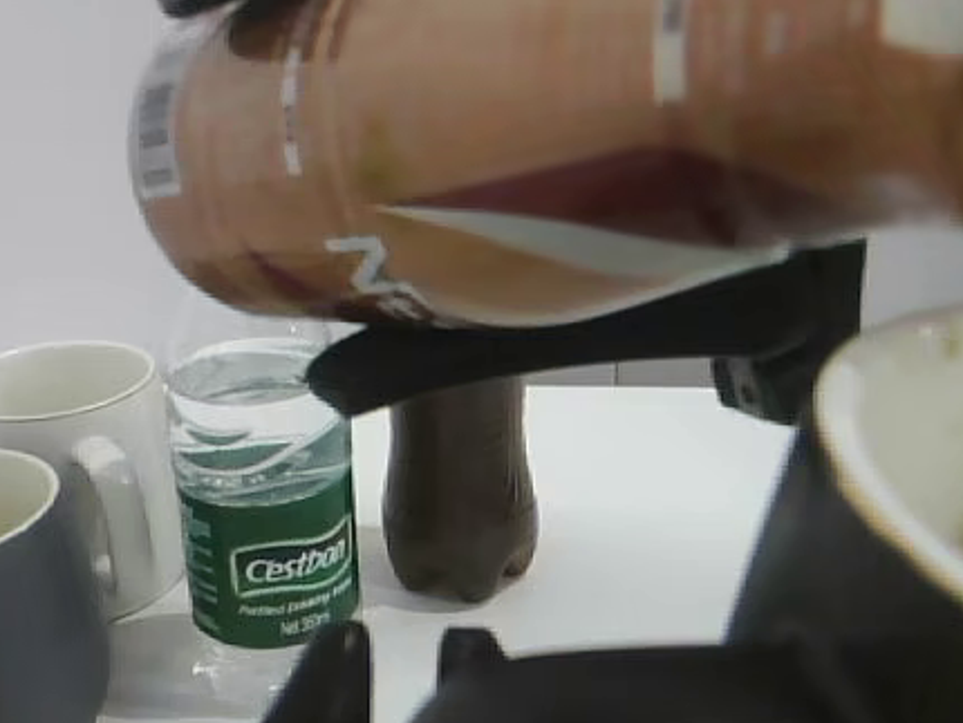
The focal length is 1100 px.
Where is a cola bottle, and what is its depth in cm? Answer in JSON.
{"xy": [457, 504], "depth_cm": 41.4}
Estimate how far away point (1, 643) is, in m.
0.322
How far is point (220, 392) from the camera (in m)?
0.340
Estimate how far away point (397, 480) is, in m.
0.424
